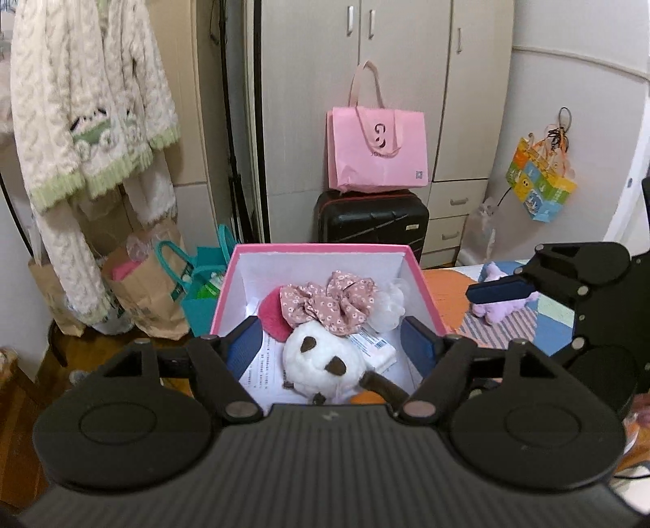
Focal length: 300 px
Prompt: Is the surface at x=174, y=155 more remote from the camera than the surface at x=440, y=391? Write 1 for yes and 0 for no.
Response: 1

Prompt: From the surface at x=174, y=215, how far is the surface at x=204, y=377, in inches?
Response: 43.9 inches.

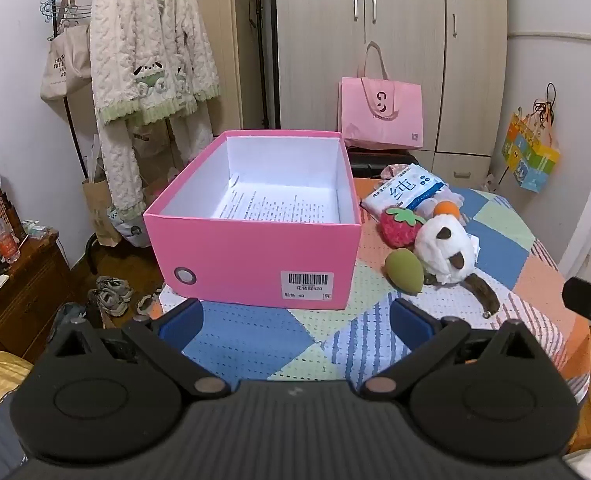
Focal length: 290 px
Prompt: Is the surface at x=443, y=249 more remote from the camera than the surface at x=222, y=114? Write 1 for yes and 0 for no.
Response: 0

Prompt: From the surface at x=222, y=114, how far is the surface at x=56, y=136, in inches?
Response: 32.2 inches.

